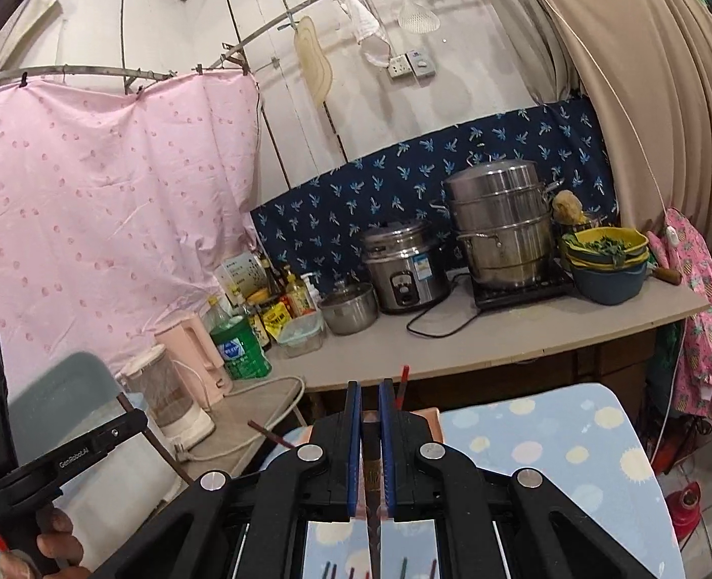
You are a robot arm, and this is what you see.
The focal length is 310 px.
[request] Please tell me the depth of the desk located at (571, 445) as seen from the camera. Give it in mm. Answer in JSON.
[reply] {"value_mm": 336}
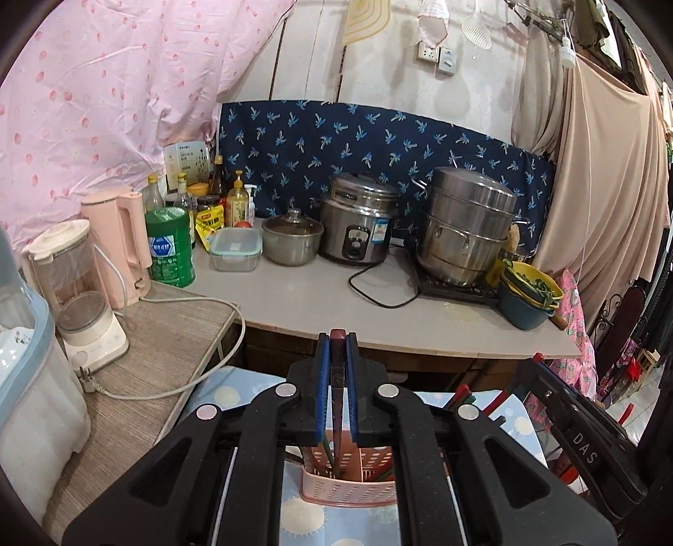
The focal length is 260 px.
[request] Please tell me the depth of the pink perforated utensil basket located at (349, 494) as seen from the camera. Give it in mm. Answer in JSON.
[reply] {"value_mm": 213}
